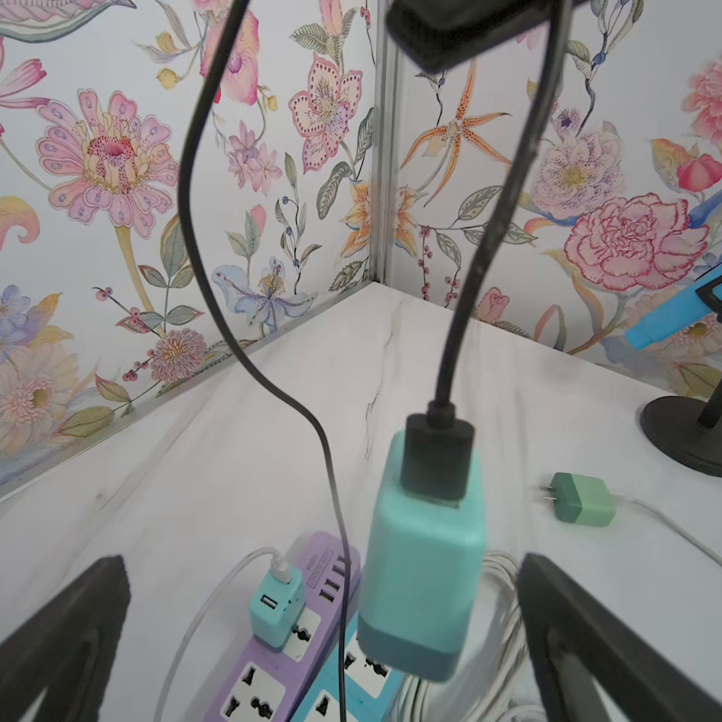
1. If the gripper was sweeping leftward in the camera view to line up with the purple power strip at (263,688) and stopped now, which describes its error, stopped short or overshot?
stopped short
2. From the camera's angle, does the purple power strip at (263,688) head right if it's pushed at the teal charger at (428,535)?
yes
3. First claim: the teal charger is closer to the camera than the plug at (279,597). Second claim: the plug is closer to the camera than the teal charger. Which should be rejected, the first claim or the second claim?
the second claim
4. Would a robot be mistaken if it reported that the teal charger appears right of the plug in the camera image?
no
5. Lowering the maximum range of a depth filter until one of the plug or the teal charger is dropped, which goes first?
the plug
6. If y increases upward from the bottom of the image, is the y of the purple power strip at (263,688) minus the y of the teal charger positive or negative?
negative
